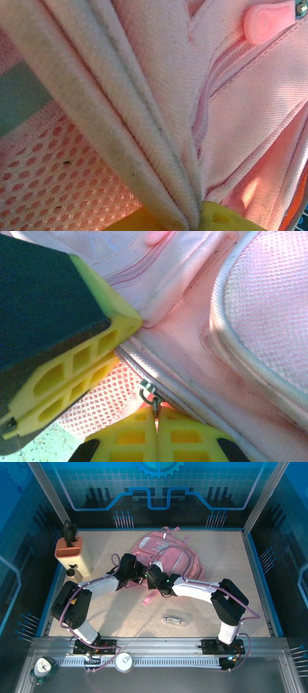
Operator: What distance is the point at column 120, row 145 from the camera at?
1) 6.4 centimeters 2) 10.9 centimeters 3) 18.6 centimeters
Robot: 1)
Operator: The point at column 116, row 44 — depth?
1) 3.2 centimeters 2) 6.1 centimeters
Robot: 2)
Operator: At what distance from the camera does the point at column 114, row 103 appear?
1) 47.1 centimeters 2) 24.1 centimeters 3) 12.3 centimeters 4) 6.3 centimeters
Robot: 4)
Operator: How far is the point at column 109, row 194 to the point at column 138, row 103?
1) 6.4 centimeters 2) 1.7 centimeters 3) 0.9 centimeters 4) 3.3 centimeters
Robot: 4)
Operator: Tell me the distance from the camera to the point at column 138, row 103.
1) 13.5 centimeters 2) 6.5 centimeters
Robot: 2)
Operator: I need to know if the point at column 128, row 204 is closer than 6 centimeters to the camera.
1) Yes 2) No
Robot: 2)
